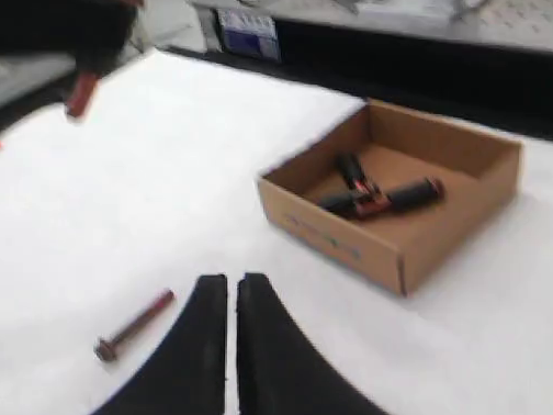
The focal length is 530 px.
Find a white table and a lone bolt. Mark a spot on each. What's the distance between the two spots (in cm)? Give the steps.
White table: pixel (40, 215), depth: about 58.2 cm
Lone bolt: pixel (134, 326), depth: about 41.8 cm
Difference in the image plane: about 15.0 cm
Depth difference = 58.2 - 41.8 = 16.4 cm
Total distance = sqrt(difference in the image plane^2 + depth difference^2) = sqrt(15.0^2 + 16.4^2) = 22.2 cm
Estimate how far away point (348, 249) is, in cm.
40.5
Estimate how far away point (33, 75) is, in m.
2.353
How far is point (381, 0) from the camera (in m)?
0.679
